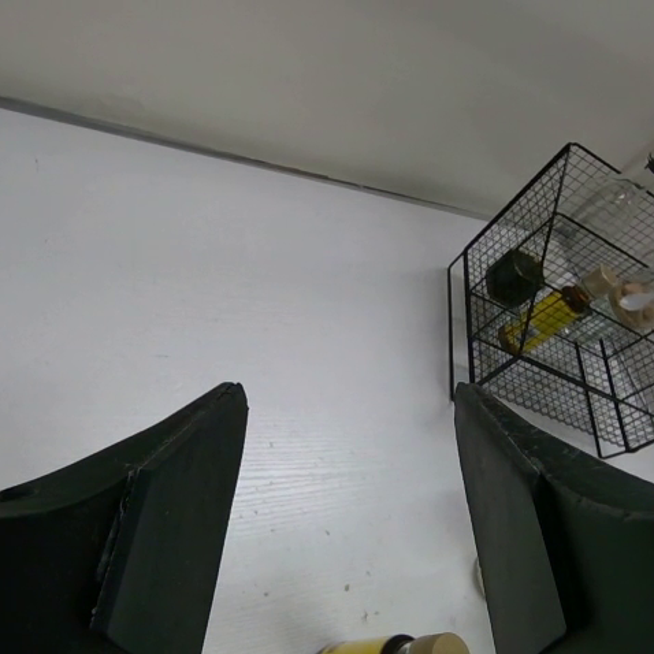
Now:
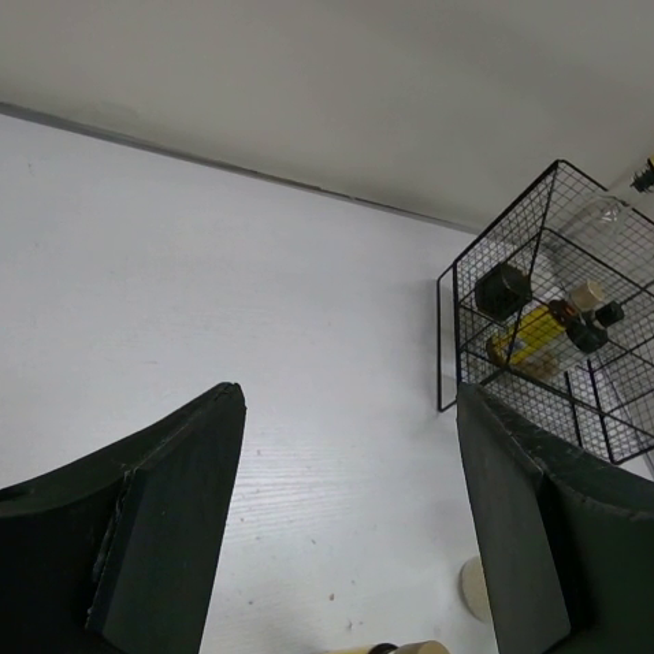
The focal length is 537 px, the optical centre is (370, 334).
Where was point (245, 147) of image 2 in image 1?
[251, 137]
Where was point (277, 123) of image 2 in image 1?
[283, 112]
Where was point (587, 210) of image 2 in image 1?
[600, 193]
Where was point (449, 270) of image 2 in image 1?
[460, 257]
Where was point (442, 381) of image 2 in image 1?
[454, 369]
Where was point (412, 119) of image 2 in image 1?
[420, 105]
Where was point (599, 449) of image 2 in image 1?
[615, 436]
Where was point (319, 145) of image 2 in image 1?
[326, 133]
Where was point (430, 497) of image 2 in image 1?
[444, 487]
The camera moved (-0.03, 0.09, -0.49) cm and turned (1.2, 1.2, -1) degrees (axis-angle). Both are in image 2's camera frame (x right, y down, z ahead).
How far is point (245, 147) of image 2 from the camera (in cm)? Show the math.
Same point in image 1: (251, 137)
Lens distortion: small
Without the rotation = (251, 137) rotated by (-1.2, -1.2, 1) degrees = (243, 147)
Parallax in x = 243 - 245 = -2 px, too small to triangulate
Estimated depth ≈ 66.0 cm
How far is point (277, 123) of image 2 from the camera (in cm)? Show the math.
Same point in image 1: (283, 112)
Lens distortion: small
Without the rotation = (283, 112) rotated by (-1.2, -1.2, 1) degrees = (276, 123)
Parallax in x = 276 - 277 = -1 px, too small to triangulate
Estimated depth ≈ 64.6 cm
